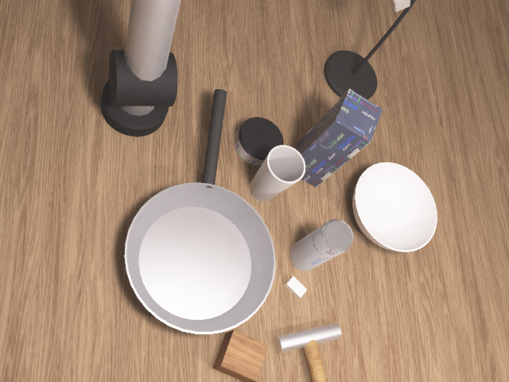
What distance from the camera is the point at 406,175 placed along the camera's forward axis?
3.400 feet

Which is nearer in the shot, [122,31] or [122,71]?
[122,71]

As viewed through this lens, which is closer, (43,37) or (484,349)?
(43,37)

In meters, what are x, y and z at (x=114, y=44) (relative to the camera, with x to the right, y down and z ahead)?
(-0.249, -0.262, 0.981)

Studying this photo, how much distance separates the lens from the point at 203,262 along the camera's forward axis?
0.89 meters

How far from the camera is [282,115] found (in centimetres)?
105.0

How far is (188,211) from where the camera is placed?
2.984 feet

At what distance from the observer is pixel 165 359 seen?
0.82 meters

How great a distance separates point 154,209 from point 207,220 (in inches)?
3.74

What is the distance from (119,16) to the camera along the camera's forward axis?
3.297 ft

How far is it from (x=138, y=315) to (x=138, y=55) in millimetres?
384

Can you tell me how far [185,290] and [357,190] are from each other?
36.8 centimetres

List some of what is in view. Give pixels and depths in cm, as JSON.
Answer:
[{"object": "block", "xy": [296, 287], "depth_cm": 92.0}]

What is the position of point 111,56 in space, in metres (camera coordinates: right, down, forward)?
(-0.219, -0.206, 0.844)

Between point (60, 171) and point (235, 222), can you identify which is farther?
point (235, 222)

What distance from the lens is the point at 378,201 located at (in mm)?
1050

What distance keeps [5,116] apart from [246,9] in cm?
51.4

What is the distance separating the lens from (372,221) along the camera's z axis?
1029mm
